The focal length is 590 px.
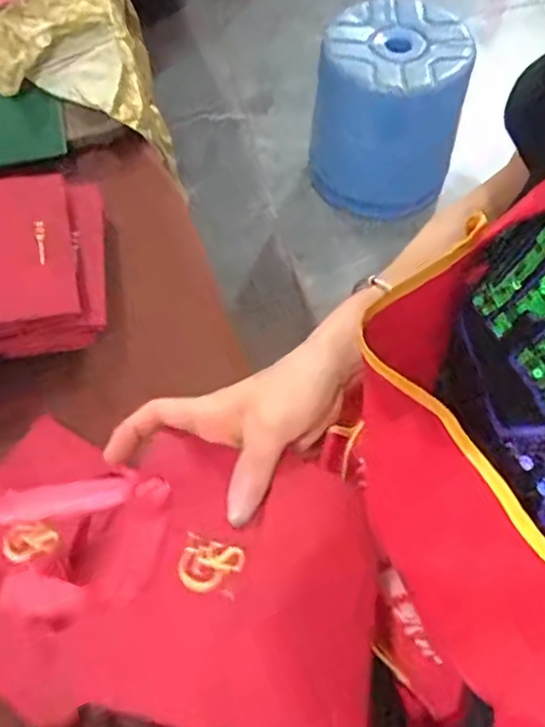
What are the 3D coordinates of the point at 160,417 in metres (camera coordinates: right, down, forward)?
(-0.063, 0.030, 0.330)

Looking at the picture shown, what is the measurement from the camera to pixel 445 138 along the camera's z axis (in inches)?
44.07

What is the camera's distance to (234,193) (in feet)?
3.980

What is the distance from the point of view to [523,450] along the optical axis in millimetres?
227

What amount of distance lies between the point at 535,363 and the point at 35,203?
387 millimetres

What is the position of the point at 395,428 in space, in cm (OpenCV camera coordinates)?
(5.9, 3.1, 28.1)

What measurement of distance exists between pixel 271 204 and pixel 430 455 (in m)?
1.054

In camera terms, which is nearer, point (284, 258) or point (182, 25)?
point (284, 258)

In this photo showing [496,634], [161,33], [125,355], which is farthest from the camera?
[161,33]

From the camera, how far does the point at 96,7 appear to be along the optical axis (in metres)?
0.642

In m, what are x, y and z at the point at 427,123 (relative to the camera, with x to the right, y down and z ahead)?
(0.292, -0.452, 1.099)

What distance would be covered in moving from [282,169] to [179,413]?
1.039 metres

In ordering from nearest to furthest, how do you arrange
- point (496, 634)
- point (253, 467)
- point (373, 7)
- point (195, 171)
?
point (496, 634) < point (253, 467) < point (373, 7) < point (195, 171)

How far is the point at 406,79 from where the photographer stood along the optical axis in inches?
37.54

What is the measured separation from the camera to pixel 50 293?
42.2 cm

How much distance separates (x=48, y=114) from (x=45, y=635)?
506 mm

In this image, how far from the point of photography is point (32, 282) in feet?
1.399

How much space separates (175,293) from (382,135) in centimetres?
58.5

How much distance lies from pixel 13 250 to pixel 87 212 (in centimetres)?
7.0

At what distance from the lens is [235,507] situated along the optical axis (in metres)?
0.315

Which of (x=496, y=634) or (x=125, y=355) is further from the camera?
(x=125, y=355)

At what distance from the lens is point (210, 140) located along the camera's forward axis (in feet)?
4.181
